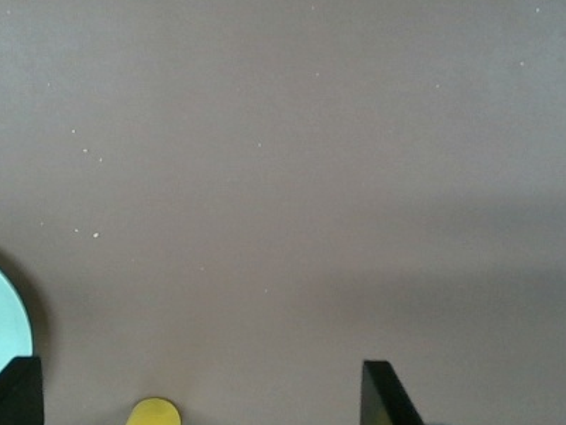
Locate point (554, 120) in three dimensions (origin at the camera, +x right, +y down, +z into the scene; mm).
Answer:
(233, -80, 481)

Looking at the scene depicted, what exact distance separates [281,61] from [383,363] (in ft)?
1.190

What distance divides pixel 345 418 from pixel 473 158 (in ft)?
0.864

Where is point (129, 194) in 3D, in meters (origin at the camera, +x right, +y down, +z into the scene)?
(-0.138, -0.017, 0.482)

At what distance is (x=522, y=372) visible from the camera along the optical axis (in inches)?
20.49

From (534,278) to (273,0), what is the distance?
33.6 centimetres

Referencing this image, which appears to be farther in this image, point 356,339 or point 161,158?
point 356,339

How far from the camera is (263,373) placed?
1.686 feet

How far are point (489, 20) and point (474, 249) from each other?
198mm

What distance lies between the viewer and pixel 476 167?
1.596 feet

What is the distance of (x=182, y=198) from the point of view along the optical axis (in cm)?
48.4

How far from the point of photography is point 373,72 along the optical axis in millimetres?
470

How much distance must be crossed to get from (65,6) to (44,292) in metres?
0.260

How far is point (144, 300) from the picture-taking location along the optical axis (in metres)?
0.500

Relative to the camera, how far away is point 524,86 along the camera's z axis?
1.560 ft

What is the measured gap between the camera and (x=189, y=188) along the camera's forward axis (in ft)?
1.584

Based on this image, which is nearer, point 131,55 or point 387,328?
point 131,55

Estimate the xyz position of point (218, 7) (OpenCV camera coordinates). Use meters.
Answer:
(-0.056, -0.176, 0.457)

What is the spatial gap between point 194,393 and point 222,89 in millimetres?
281

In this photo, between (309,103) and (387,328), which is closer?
(309,103)

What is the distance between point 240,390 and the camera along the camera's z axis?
51.7cm
